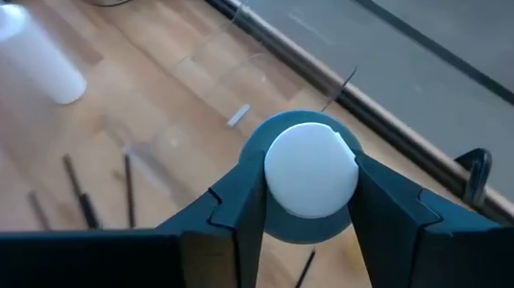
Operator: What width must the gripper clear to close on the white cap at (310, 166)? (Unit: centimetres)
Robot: The width across the white cap at (310, 166) works out to 2.6cm.
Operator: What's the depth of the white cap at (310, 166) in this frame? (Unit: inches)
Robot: The white cap at (310, 166) appears at a camera distance of 3.5in.
